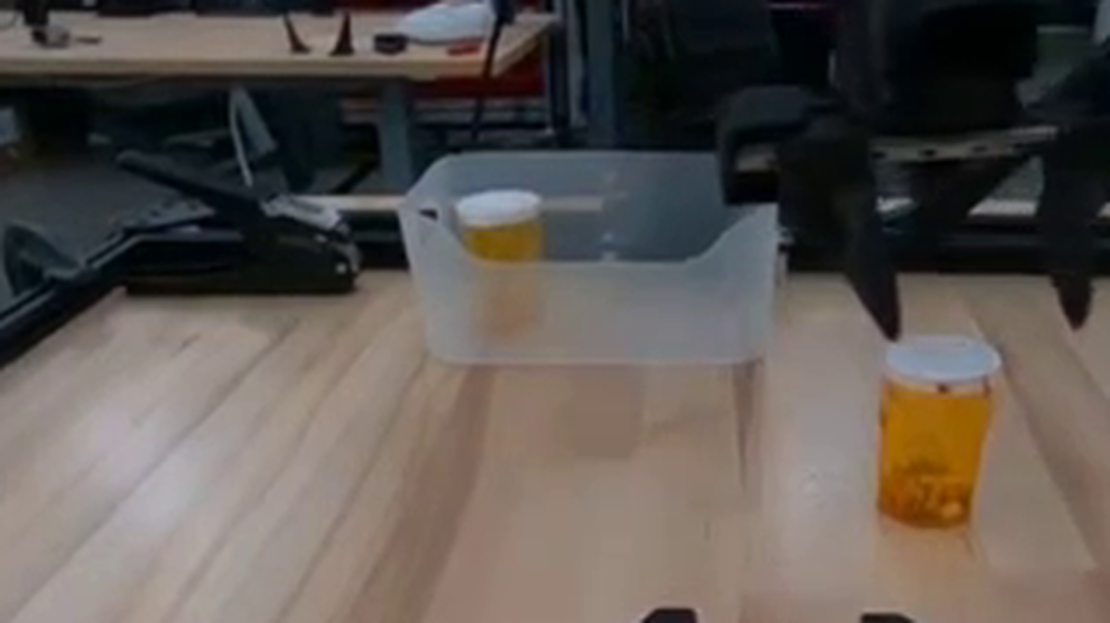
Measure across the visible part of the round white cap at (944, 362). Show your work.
Physical size ≈ 4.2 cm
Edges: (887, 362), (999, 362)
Size in the image = 999 - 887 = 112 px
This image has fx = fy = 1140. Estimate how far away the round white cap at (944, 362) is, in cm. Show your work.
Depth = focal length · physical size / size in the image = 1140 · 4.2 / 112 = 42.8 cm
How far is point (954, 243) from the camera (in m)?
0.740
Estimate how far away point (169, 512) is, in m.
0.463
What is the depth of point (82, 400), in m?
0.559
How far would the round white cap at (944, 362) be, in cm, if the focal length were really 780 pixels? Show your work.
Depth = focal length · physical size / size in the image = 780 · 4.2 / 112 = 29.2 cm
